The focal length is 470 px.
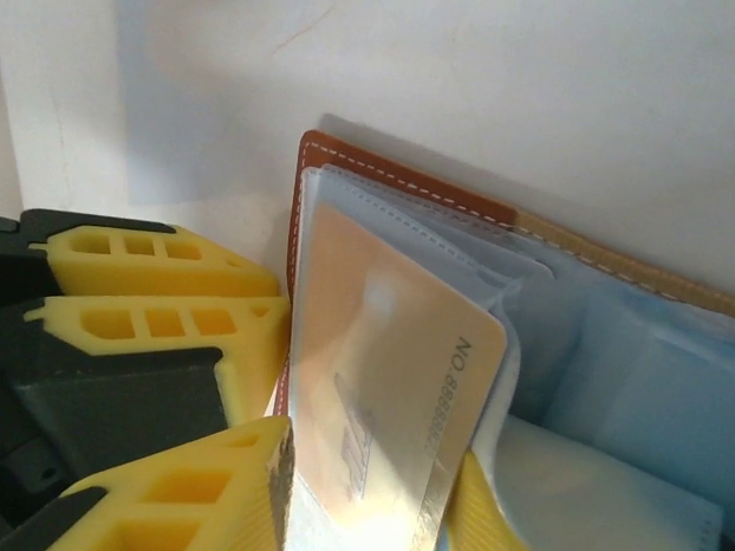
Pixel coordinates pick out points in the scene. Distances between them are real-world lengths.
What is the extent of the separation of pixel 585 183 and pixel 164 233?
12.0 cm

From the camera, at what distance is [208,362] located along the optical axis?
10.0cm

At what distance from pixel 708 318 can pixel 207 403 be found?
95 millimetres

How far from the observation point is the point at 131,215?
23.5 centimetres

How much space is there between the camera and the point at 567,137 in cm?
7.4

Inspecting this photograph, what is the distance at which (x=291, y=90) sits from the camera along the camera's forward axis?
0.402ft

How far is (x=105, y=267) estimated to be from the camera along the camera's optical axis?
4.74 inches

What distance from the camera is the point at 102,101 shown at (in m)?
0.237

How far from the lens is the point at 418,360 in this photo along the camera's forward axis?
81 mm

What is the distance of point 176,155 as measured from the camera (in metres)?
0.181

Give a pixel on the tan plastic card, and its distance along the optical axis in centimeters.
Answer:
(386, 344), 8.7 centimeters

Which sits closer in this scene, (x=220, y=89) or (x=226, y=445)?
(x=226, y=445)

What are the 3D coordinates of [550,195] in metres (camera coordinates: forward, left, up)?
(0.078, -0.031, 0.013)

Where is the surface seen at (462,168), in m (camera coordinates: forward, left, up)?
(0.089, -0.018, 0.021)

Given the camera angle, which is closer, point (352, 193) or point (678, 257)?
point (678, 257)

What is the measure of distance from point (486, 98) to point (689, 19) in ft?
0.101

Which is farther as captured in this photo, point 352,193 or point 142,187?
point 142,187

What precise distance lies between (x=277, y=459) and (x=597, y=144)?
0.074 meters
